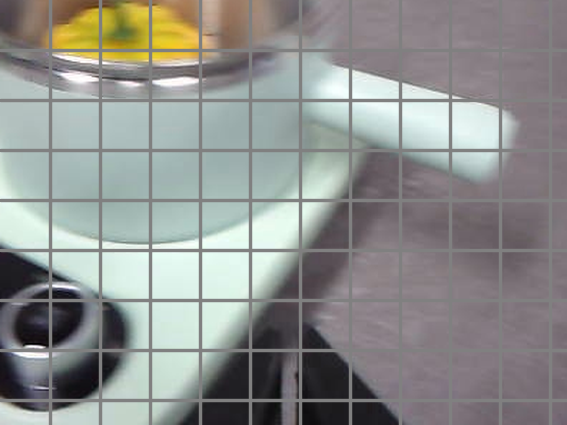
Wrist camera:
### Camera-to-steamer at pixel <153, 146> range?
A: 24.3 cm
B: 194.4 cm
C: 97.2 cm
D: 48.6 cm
A: 24.3 cm

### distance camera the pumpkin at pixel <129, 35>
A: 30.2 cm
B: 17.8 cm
A: 30.2 cm

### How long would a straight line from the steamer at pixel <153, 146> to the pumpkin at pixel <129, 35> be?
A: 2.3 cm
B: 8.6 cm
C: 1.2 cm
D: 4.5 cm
B: 8.6 cm

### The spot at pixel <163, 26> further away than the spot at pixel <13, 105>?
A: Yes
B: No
A: Yes

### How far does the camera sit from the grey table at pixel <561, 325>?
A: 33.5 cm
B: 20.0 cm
A: 33.5 cm

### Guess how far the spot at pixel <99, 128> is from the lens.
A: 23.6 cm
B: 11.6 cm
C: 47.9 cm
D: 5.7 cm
A: 23.6 cm

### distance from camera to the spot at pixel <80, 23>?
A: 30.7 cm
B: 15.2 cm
A: 30.7 cm

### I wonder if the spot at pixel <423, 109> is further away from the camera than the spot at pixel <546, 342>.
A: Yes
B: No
B: No

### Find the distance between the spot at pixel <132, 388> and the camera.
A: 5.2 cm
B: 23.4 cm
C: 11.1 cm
B: 23.4 cm

